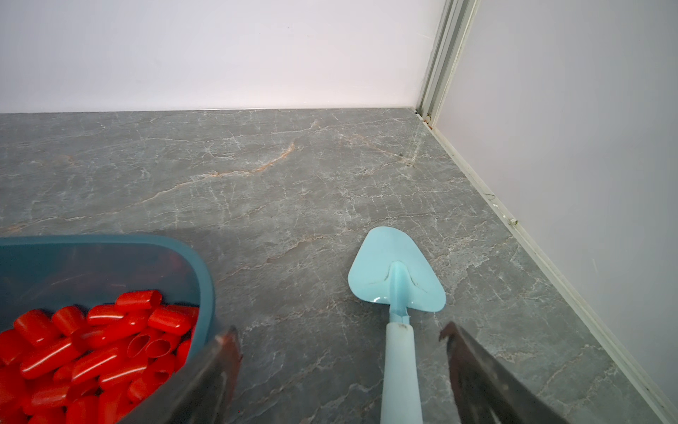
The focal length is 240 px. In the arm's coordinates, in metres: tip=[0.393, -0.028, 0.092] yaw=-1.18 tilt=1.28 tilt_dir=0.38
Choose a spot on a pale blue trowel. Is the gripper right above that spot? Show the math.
Pale blue trowel: at (392, 276)
Spot straight below the gripper: (335, 389)
Offset right in the image ≈ 0.040 m
Offset up in the image ≈ 0.059 m
Image right, in the arm's axes = (cos(yaw), sin(yaw)) = (cos(-1.18), sin(-1.18)) = (0.381, -0.925)
Image up, in the arm's axes = (-sin(yaw), cos(yaw)) = (0.925, 0.381)
Move = offset right × image right + offset up × image up = 0.040 × (0.381, -0.925) + 0.059 × (0.925, 0.381) = (0.070, -0.015) m
Goal = tip + move = (0.393, -0.028) + (0.070, -0.015) = (0.463, -0.043) m
Distance to move = √(0.070² + (-0.015)²) = 0.072 m
Lined up (within 0.02 m)? 0.072 ≥ 0.02, so no
